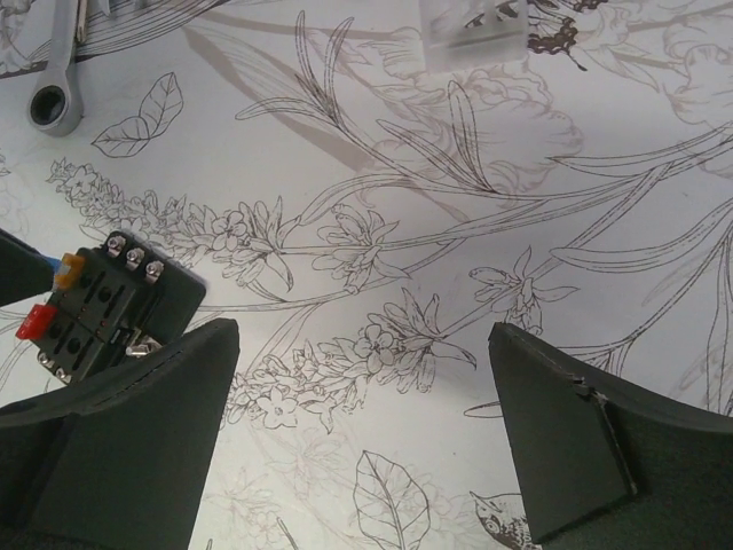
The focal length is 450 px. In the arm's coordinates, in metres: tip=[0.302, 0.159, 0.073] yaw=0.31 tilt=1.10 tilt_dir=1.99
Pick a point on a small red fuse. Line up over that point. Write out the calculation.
Small red fuse: at (34, 327)
Going straight down, the gripper lands at: (389, 345)
Gap right in the picture ≈ -0.175 m
Gap up in the picture ≈ 0.009 m
Picture right, in the arm's axes = (cos(yaw), sin(yaw)) = (cos(0.31), sin(0.31)) = (0.952, 0.305)
Picture up, in the arm's axes = (-sin(yaw), cos(yaw)) = (-0.305, 0.952)
Move = gap right × picture right + gap up × picture up = -0.175 × (0.952, 0.305) + 0.009 × (-0.305, 0.952) = (-0.169, -0.045) m
New position = tip + move = (0.302, 0.159) + (-0.169, -0.045) = (0.133, 0.114) m
Distance to move = √((-0.169)² + (-0.045)²) = 0.175 m
Lined up before the move (within 0.02 m)? 0.175 ≥ 0.02, so no
